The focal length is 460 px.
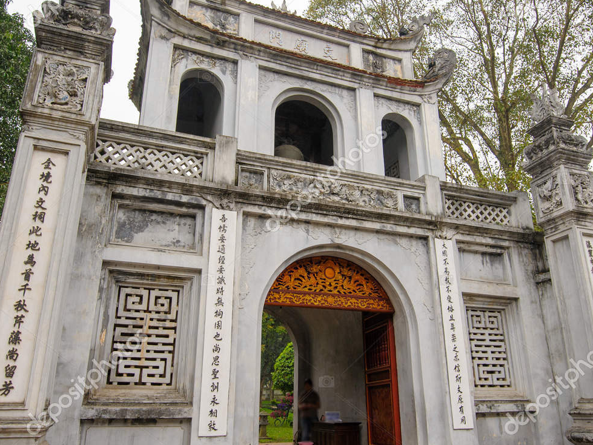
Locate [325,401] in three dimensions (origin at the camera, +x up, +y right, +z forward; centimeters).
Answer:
(-370, 59, 934)

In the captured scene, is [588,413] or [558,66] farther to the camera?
[558,66]

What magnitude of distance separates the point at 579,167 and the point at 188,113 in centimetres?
751

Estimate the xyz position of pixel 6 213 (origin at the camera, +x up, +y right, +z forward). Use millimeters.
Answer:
(79, -2737, 4270)

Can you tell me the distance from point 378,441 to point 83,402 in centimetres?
451

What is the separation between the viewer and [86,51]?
5.15 meters

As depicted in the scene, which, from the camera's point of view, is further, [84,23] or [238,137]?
[238,137]

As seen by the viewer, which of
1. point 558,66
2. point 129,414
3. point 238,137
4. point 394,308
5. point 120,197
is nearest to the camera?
point 129,414

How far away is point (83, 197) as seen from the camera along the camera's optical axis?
525 centimetres

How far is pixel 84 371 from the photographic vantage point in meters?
4.63

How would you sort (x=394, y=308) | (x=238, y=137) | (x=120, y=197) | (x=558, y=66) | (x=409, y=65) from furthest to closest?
(x=558, y=66)
(x=409, y=65)
(x=238, y=137)
(x=394, y=308)
(x=120, y=197)

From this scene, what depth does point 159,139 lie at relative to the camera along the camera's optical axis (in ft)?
19.6

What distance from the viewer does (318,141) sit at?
10961mm

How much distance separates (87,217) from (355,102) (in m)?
5.91

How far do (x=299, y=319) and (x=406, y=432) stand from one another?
176 inches

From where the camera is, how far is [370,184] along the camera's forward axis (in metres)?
6.92

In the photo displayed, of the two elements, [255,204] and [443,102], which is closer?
[255,204]

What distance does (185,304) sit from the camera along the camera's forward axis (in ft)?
17.8

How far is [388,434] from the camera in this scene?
6.74 m

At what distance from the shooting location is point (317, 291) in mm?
6307

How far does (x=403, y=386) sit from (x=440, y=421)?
25.3 inches

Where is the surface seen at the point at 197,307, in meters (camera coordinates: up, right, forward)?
(-0.99, -1.17, 5.33)

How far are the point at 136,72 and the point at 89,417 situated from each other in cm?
795
